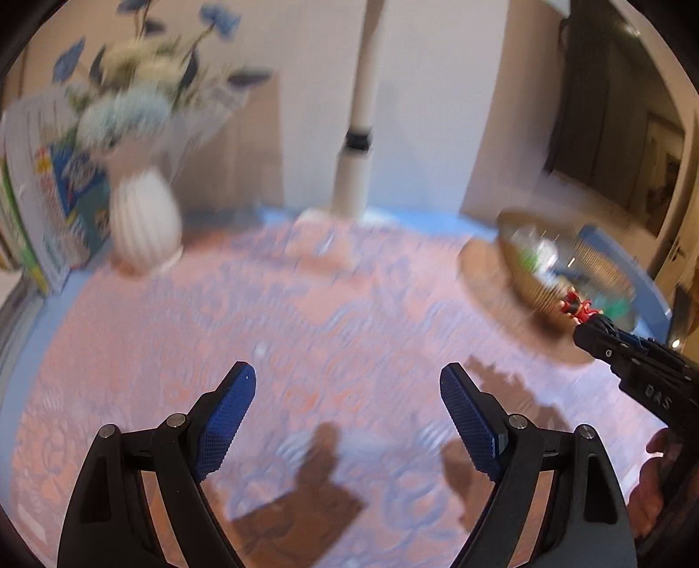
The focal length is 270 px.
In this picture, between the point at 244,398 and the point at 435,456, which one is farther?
the point at 435,456

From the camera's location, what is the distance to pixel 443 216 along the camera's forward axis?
0.490 m

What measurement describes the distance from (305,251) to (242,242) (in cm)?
7.9

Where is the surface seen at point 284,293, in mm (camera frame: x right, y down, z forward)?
(-66, 9, 268)

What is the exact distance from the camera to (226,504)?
0.116 metres

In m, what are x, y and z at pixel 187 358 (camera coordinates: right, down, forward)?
(-0.137, 0.062, 0.194)

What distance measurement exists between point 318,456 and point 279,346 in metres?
0.099

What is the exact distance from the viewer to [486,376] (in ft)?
0.712

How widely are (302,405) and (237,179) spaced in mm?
363

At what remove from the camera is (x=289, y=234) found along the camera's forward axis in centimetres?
31.8

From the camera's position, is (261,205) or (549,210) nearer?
(261,205)

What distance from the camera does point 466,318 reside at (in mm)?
273

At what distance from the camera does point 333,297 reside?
273mm

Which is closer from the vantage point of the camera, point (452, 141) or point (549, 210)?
point (452, 141)

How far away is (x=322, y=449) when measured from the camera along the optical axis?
6.27 inches

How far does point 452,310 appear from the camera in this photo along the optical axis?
28.0cm

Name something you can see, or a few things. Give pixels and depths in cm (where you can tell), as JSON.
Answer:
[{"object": "white ribbed vase", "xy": [143, 227], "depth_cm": 21.9}, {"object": "figurine", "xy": [577, 306]}, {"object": "bowl", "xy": [537, 293], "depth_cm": 23.4}, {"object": "white lamp post", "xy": [355, 174], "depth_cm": 32.7}]

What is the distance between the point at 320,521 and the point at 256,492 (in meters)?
0.045
